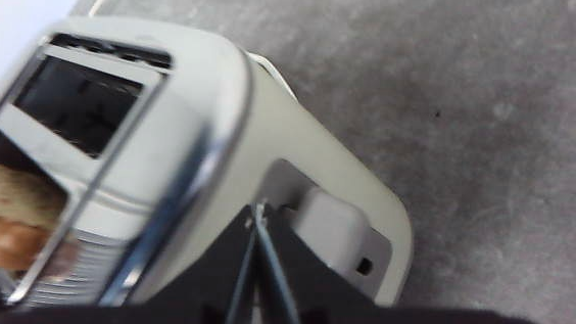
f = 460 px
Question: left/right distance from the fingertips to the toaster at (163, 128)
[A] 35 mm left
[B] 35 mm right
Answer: A

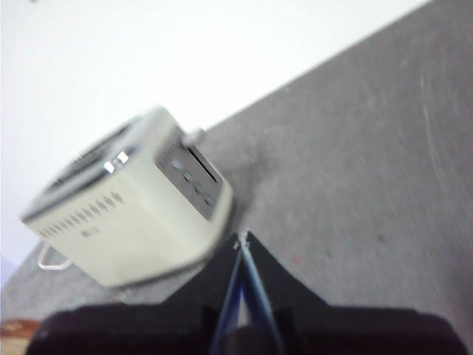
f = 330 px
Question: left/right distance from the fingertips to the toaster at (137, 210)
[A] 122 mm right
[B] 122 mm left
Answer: B

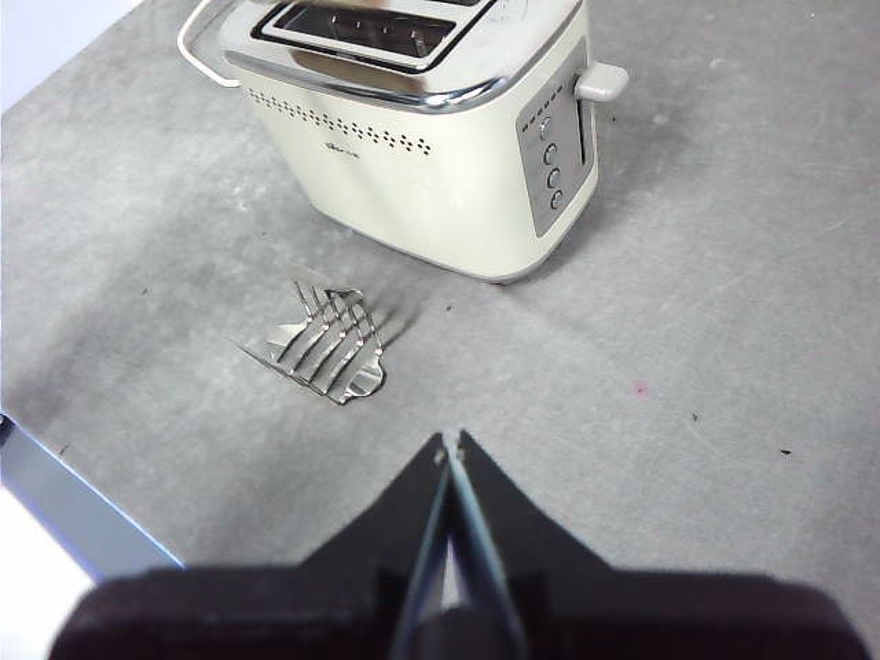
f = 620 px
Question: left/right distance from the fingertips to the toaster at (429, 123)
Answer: 12 mm left

